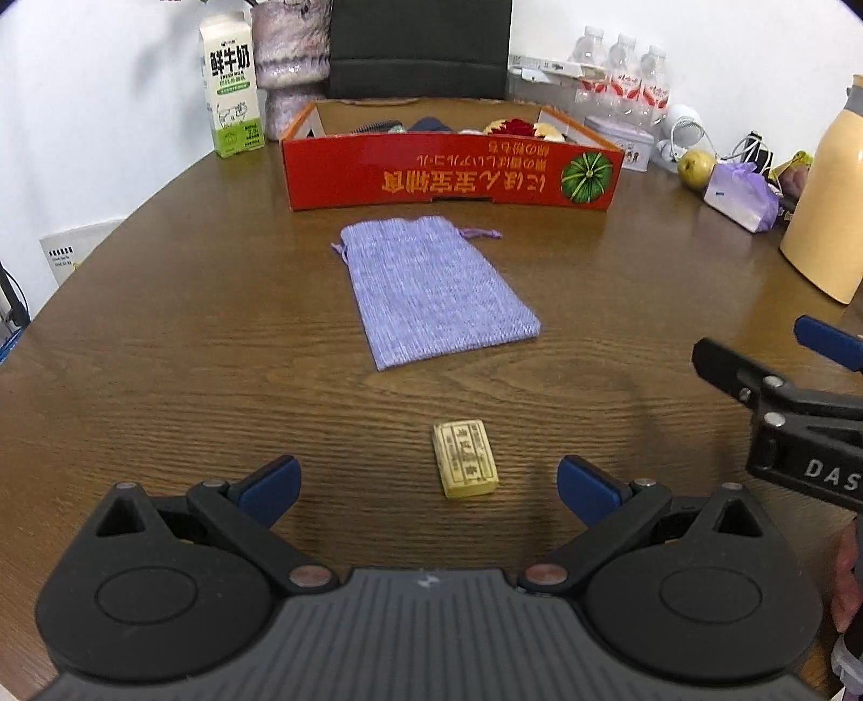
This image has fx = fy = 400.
Operator: To grasp the small yellow printed block, what opening width is needed? Reply in plain English.
Robot: In reality, the small yellow printed block is 2.3 centimetres wide.
Operator: Which is the more distant of the flat lilac drawstring pouch and the red cardboard box? Reply in plain English.
Robot: Between the red cardboard box and the flat lilac drawstring pouch, the one that lies farther from the camera is the red cardboard box.
Operator: Measure how far the brown wooden table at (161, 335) and the red cardboard box at (450, 176) are from each other. Reply in plain English.
Robot: The straight-line distance between the brown wooden table and the red cardboard box is 26.9 centimetres.
